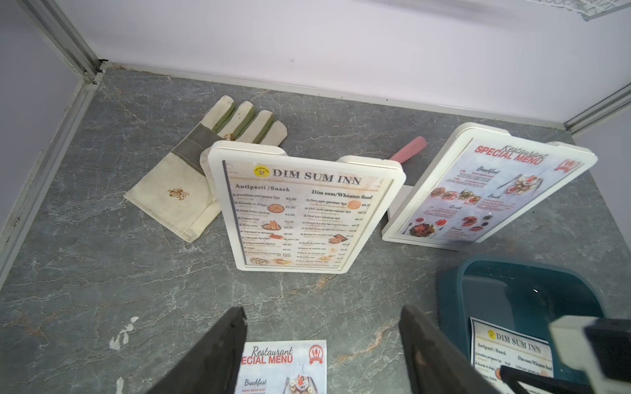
To get farther from the pink handle located at 408,148, which way should the gripper slide sideways in the camera's view, right or left? left
If this image were displayed normally, would the pale work glove located at 191,178 show up on the right or left half? left
Suppose the pale work glove located at 191,178 leans over sideways onto the pink handle located at 408,148. Which side of the pale work glove located at 191,178 should be propped, left or right, camera's view? right
